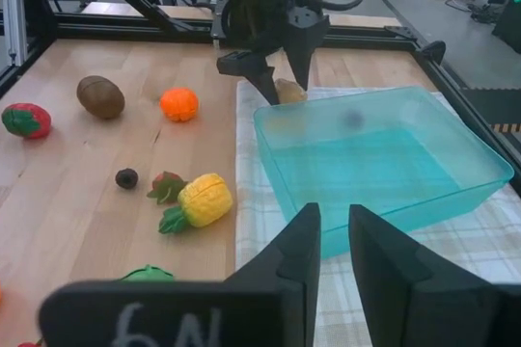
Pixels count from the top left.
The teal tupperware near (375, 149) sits 14.1 in from the gripper's fingertips.
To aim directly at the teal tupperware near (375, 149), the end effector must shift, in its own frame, down.
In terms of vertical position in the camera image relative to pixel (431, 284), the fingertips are further up.
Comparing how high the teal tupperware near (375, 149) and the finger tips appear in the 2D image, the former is higher.
